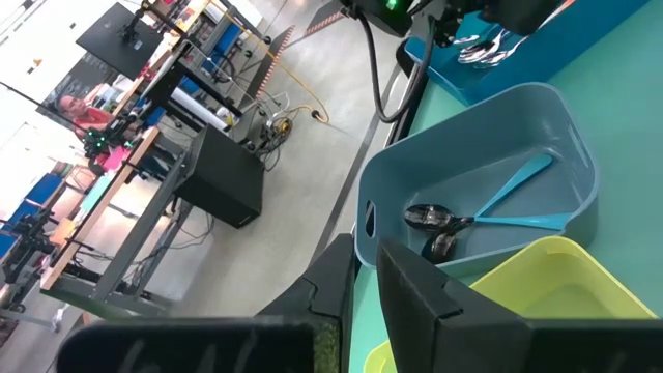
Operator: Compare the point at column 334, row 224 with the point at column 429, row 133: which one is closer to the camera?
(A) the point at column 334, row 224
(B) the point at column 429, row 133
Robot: (B)
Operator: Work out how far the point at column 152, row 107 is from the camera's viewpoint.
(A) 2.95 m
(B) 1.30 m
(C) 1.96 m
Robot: (A)
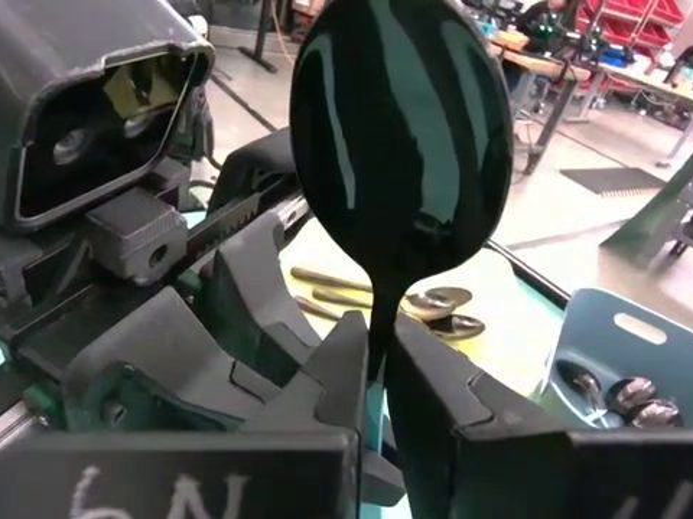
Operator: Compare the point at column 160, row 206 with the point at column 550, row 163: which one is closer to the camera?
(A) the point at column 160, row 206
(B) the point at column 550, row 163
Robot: (A)
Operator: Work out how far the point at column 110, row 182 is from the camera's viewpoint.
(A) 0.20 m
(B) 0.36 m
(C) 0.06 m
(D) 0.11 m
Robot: (D)
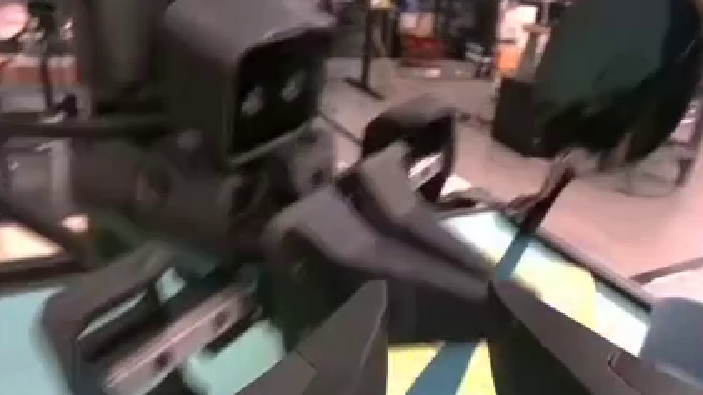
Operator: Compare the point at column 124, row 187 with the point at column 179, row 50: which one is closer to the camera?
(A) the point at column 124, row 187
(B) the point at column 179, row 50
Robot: (B)
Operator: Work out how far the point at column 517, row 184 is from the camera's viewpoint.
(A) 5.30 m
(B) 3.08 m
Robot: (B)
